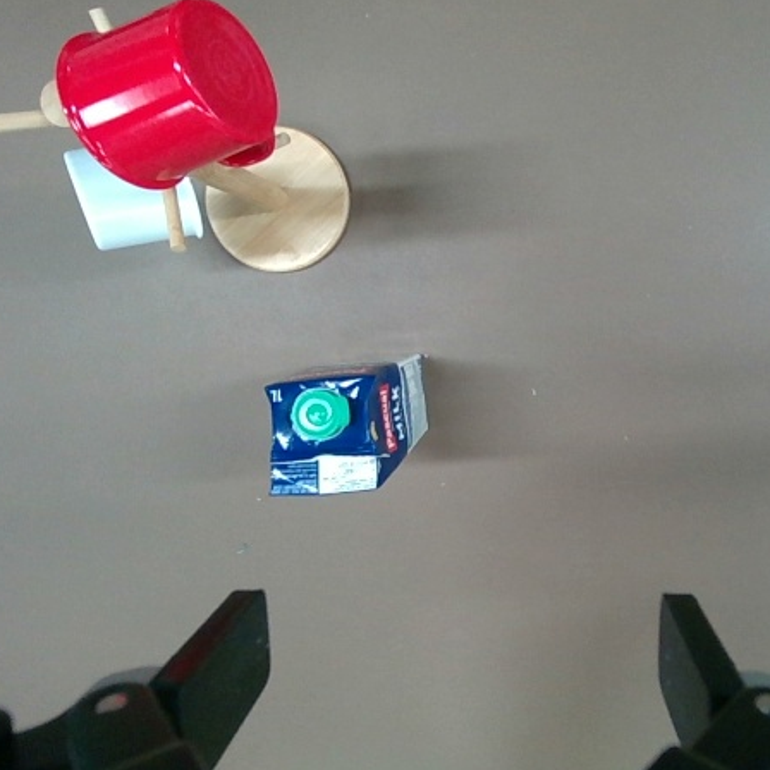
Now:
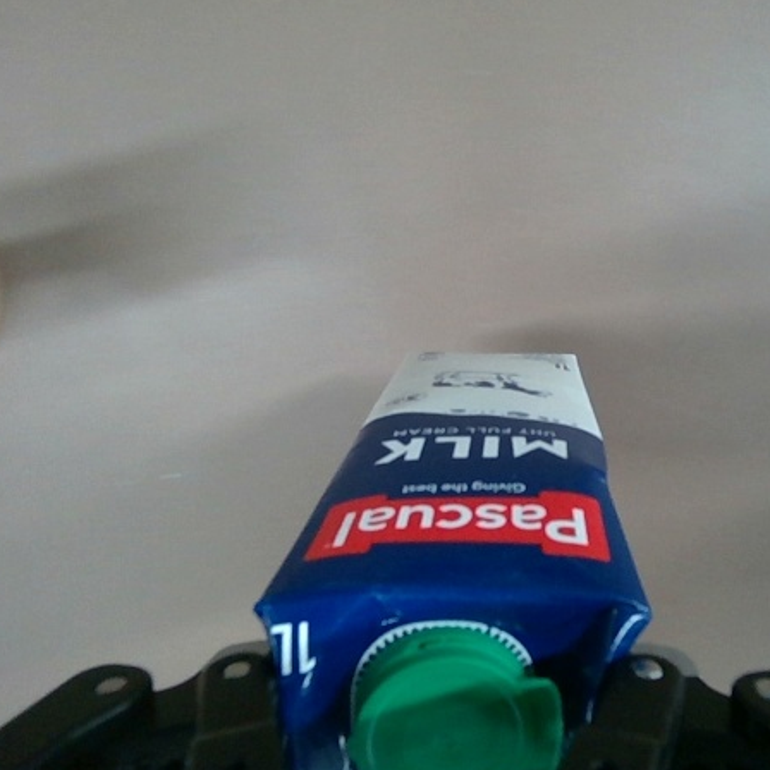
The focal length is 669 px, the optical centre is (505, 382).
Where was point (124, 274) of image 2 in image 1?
[426, 221]
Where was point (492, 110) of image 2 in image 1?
[677, 162]
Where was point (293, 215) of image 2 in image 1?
[539, 204]
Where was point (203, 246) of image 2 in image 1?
[479, 213]
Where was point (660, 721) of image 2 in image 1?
on the gripper
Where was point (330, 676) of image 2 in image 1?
on the gripper
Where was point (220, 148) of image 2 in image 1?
[504, 155]
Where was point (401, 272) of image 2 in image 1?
[599, 253]
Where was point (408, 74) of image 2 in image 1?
[630, 131]
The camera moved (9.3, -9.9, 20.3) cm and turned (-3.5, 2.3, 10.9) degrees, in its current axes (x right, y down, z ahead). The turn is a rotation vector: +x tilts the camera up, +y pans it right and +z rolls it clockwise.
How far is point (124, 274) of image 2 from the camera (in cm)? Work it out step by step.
In image 1: (426, 221)
Lens distortion: small
Without the rotation = (426, 221) rotated by (3.5, -2.3, -10.9) degrees = (364, 197)
Shift in x = 364 - 124 = 240 px
Pixels from centre = 364 - 505 = -141 px
Depth = (focal length × move right - pixels from centre × move ahead) / shift = (669 × 9.3 - (-141) × 20.3) / 240 = (6221.7 - (-2862.3)) / 240 = 9084 / 240 = 37.9 cm
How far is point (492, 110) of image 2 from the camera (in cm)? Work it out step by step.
In image 1: (677, 162)
Lens distortion: small
Without the rotation = (677, 162) rotated by (3.5, -2.3, -10.9) degrees = (603, 91)
Shift in x = 603 - 492 = 111 px
Pixels from centre = 603 - 505 = 98 px
Depth = (focal length × move right - pixels from centre × move ahead) / shift = (669 × 9.3 - 98 × 20.3) / 111 = (6221.7 - 1989.4) / 111 = 4232.3 / 111 = 38.1 cm
